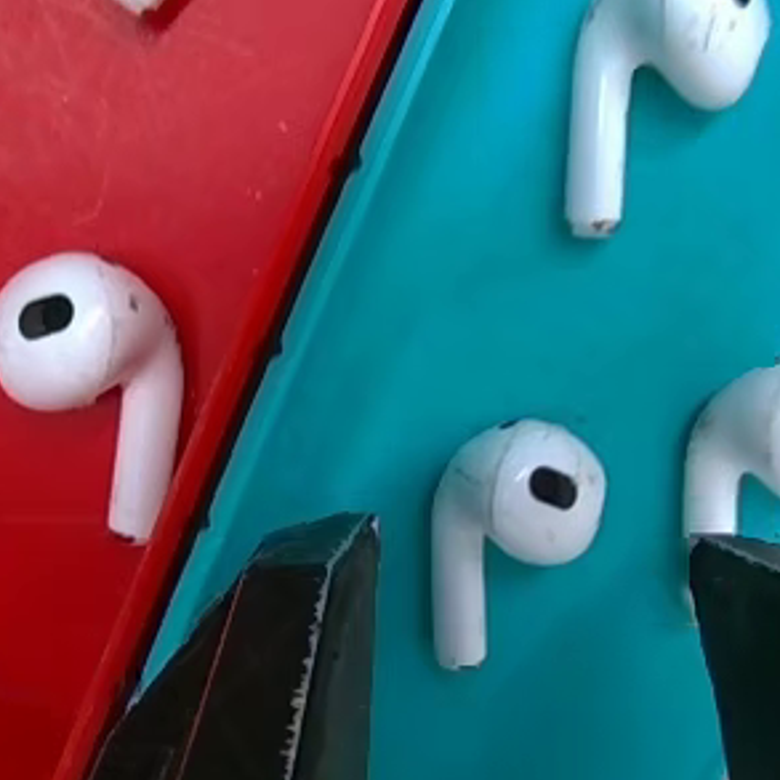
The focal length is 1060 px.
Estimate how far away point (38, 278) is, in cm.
10.0
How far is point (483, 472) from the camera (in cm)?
11.1
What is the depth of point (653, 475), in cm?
12.0
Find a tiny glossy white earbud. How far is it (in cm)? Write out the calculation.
Position in the image: (520, 488)
Edge pixels: (432, 598), (578, 440)
Apparent size = sqrt((578 - 432)^2 + (598 - 440)^2) = 215 px
Real size: about 2.4 cm
Depth = focal length * real size / apparent size = 1060 * 2.4 / 215 = 11.8 cm
